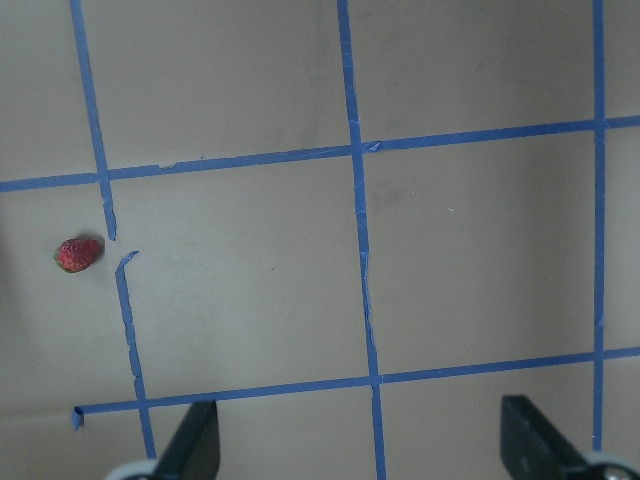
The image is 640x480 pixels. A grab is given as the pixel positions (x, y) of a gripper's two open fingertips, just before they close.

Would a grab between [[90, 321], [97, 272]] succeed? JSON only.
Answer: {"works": false, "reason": "misses"}

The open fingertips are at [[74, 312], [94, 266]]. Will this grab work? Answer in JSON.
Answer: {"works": false, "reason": "finger_hits_object"}

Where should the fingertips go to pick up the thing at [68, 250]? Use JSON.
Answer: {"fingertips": [[67, 228], [91, 277]]}

